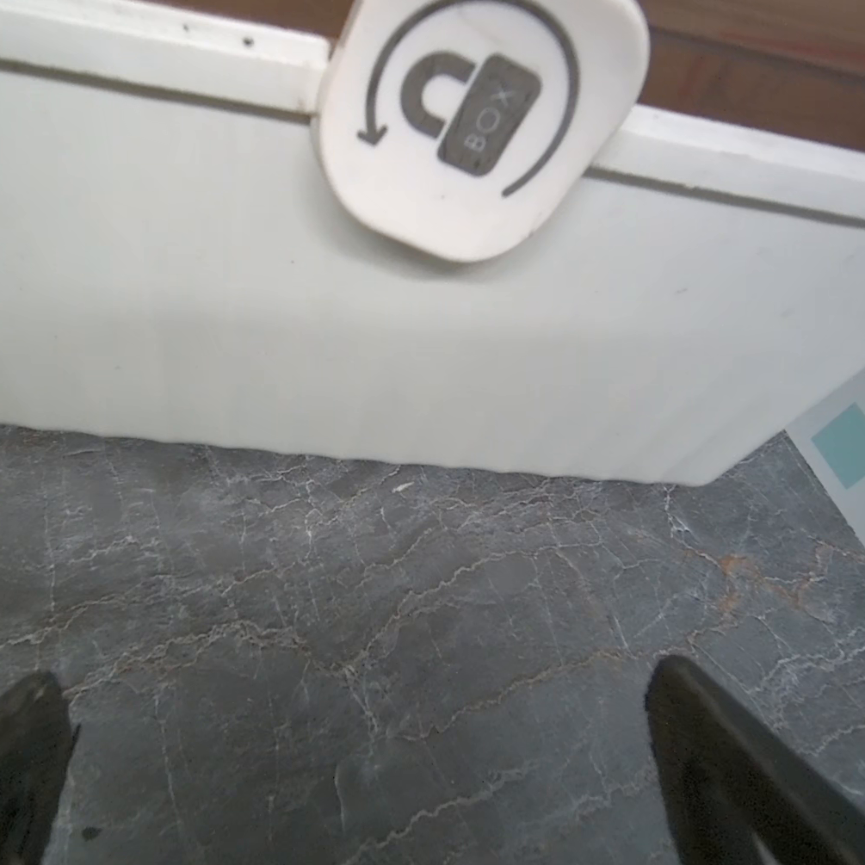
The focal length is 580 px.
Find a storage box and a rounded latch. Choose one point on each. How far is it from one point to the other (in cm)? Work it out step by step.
Storage box: at (158, 289), depth ≈ 14.6 cm
Rounded latch: at (481, 85), depth ≈ 10.3 cm
Difference across the image ≈ 7.6 cm
Depth difference = 14.6 - 10.3 = 4.3 cm
Straight-line distance = √(difference across the image² + depth difference²) = √(7.6² + 4.3²) = 8.7 cm
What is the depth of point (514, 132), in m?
0.110
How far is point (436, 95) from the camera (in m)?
0.105
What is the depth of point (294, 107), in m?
0.110
